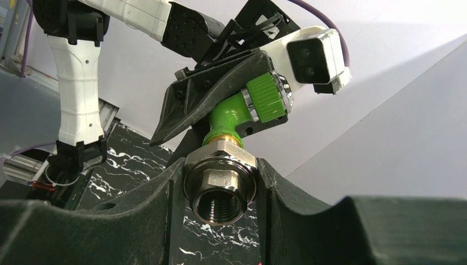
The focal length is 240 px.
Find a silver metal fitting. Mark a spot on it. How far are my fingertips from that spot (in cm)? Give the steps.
Where the fingertips would meet: at (221, 163), depth ≈ 14.9 cm
Silver metal fitting: at (219, 168), depth ≈ 11.9 cm
Forward = object depth - fingertip depth = 11.9 - 14.9 = -3.0 cm
Right of the fingertips ≈ 0.1 cm
Down from the fingertips ≈ -0.1 cm
Distance = sqrt(forward^2 + right^2 + down^2) = sqrt((-3.0)^2 + 0.1^2 + (-0.1)^2) = 3.0 cm
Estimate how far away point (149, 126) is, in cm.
84.1
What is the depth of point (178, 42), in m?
0.311
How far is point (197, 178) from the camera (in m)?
0.122
